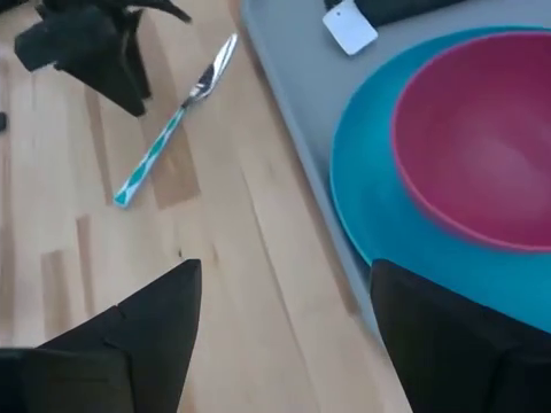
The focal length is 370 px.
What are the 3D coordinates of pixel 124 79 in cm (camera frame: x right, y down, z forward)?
(-12.5, -10.5, 30.0)

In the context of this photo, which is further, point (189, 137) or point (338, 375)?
point (189, 137)

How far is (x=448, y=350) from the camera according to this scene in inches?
2.86

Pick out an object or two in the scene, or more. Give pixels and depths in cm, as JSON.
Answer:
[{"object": "small white tag", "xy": [347, 25], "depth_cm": 37.7}, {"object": "fork", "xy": [172, 123], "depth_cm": 38.3}]

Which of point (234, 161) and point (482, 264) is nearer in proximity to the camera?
point (482, 264)

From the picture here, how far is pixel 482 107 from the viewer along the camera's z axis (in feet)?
0.96

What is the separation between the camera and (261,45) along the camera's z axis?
37.8 cm

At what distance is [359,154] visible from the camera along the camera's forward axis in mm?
323

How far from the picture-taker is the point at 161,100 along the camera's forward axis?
1.324ft

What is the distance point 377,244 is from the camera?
0.29 meters

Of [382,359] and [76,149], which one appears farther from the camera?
[76,149]

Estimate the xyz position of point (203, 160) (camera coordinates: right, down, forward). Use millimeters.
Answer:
(-71, -46, 366)

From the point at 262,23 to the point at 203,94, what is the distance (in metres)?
0.10

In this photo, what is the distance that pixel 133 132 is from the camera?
394mm

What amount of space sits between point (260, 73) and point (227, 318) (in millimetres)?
249

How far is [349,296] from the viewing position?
297mm

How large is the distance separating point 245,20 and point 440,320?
393mm

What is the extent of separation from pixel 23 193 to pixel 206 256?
0.23 meters
